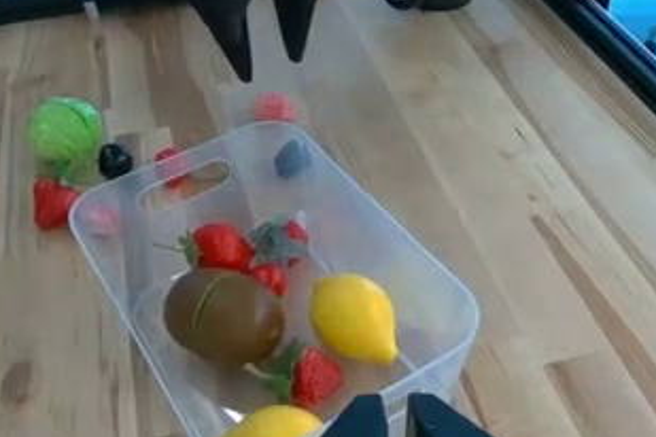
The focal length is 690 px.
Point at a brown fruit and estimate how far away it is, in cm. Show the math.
Location: (221, 312)
Opposite edges: (170, 289), (276, 342)
Size in the image = sqrt((276 - 170)^2 + (342 - 289)^2) = 119 px
True size ≈ 6.3 cm
Depth = focal length * true size / size in the image = 690 * 6.3 / 119 = 36.5 cm
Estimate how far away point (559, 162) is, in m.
0.499
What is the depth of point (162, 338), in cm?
41.0
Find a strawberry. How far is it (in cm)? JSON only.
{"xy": [52, 196], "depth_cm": 46.5}
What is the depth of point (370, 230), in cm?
37.7
